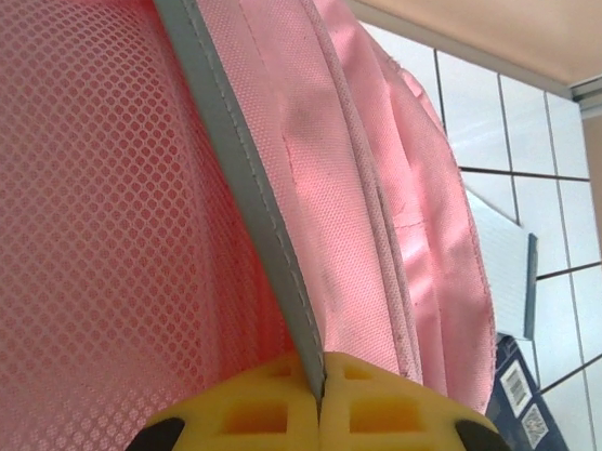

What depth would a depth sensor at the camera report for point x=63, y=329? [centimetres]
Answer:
8.8 cm
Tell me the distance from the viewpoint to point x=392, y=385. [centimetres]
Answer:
7.4 cm
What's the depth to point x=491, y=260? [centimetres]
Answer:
34.6 cm
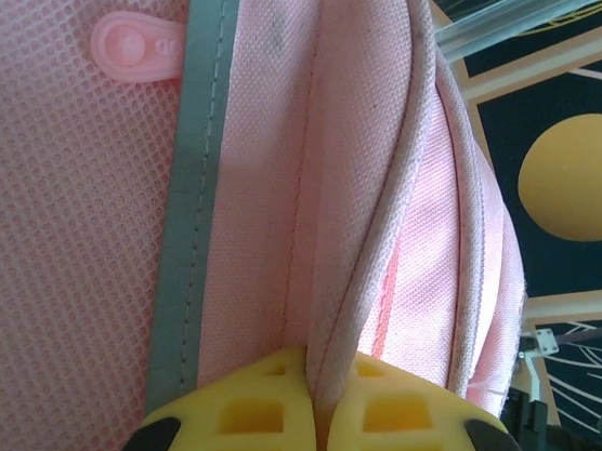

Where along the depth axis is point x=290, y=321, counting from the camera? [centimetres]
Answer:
9.4 cm
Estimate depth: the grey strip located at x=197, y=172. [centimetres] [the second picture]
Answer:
8.9 cm
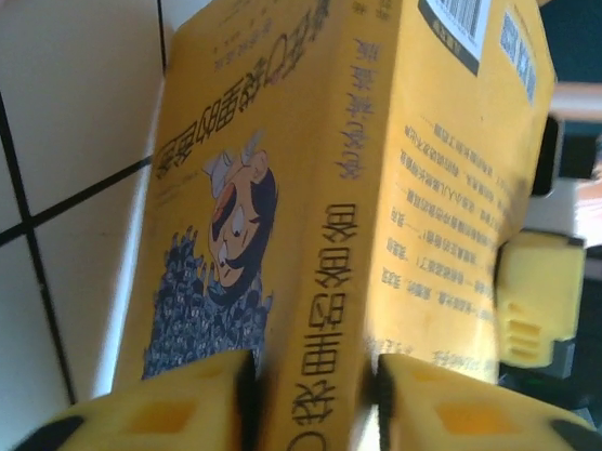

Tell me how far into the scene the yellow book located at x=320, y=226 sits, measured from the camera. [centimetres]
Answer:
8.4 cm
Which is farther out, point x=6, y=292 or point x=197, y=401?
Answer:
Point x=6, y=292
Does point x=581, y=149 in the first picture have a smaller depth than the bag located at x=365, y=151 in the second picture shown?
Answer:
No
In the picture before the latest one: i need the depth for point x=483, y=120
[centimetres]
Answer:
65.3 cm
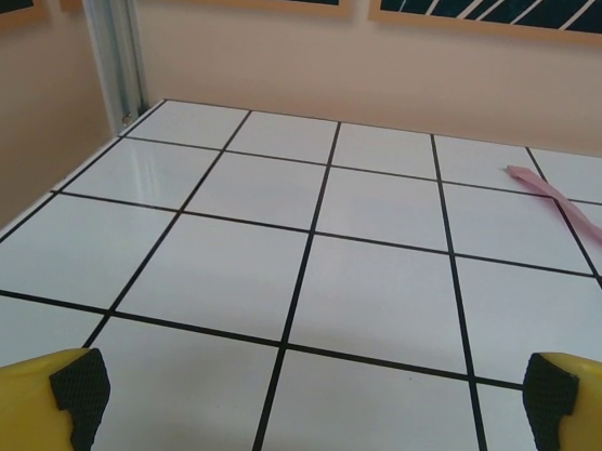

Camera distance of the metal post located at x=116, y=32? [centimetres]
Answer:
44.9 cm
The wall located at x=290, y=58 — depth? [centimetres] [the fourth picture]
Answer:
45.6 cm
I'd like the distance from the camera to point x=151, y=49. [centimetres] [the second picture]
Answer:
8.5 cm
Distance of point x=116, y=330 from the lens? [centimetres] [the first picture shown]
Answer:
9.2 cm
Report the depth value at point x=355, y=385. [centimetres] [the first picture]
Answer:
7.5 cm
